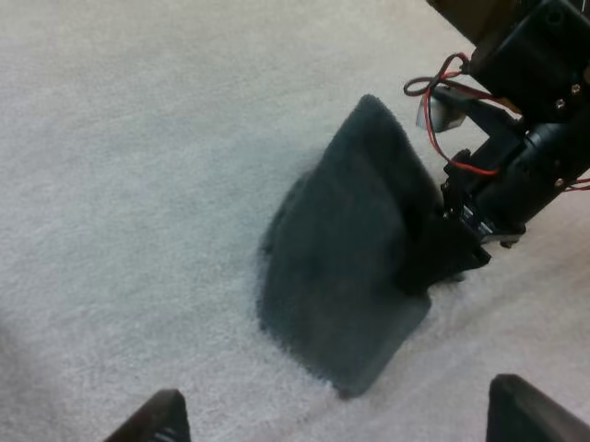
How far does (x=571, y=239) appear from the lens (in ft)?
1.69

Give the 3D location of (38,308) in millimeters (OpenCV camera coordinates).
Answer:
(-170, 49, 357)

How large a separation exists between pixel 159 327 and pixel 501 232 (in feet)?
0.75

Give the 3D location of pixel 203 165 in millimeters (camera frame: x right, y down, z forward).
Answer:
(-82, -53, 447)

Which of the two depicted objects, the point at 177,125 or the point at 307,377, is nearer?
the point at 307,377

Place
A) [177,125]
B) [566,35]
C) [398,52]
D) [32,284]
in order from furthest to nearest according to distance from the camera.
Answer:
1. [398,52]
2. [177,125]
3. [32,284]
4. [566,35]

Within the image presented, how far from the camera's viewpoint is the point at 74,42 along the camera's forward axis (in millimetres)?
475

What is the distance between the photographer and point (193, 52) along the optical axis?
0.51 m

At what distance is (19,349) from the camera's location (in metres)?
0.34

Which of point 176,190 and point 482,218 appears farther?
point 176,190

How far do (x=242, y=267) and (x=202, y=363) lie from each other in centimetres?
7.7

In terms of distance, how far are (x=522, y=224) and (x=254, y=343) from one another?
19.1cm

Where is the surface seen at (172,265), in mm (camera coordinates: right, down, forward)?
(-95, 24, 397)

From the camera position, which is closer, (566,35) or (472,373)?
(566,35)

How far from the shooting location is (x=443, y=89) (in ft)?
1.20

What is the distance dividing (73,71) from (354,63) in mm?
258

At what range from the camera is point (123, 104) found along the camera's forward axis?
0.46 meters

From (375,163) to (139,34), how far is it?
24.9cm

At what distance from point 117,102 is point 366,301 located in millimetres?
254

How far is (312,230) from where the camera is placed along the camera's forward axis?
420 mm

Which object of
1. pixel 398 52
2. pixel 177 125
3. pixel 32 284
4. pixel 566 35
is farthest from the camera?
pixel 398 52

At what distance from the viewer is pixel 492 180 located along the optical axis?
34.4 cm

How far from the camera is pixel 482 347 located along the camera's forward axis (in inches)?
16.96
